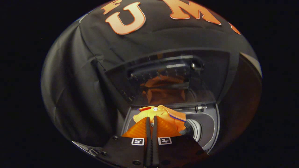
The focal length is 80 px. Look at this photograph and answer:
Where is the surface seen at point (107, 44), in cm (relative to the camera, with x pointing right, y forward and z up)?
(-39.2, 48.6, 41.1)

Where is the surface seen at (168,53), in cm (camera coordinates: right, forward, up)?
(4.0, 15.5, 8.5)

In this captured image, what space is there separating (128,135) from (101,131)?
77.7 cm

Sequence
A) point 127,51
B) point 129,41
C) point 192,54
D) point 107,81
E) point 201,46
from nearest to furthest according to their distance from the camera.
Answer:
point 192,54, point 201,46, point 129,41, point 127,51, point 107,81

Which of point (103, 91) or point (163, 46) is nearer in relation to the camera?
point (163, 46)

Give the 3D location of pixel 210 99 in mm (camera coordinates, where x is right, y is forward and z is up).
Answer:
(217, 208, -60)

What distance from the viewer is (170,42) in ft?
1.319

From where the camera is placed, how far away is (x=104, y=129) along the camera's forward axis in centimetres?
52.3

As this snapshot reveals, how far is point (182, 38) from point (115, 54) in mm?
566

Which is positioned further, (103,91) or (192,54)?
(103,91)

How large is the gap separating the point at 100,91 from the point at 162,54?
634 mm

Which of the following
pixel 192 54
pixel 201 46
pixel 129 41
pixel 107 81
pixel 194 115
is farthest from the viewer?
pixel 107 81

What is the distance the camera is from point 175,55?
0.157 m

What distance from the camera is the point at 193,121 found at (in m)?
0.248

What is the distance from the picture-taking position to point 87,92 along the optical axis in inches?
17.72

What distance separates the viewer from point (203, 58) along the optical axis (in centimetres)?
14.2

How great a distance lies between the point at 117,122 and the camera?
0.686 metres

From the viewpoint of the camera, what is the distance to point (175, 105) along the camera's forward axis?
26.2 cm

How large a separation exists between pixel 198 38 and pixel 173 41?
0.591ft

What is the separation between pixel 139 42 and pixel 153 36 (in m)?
0.117

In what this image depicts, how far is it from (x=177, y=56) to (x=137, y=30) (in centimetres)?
44.6

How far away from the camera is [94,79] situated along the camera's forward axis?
502 millimetres
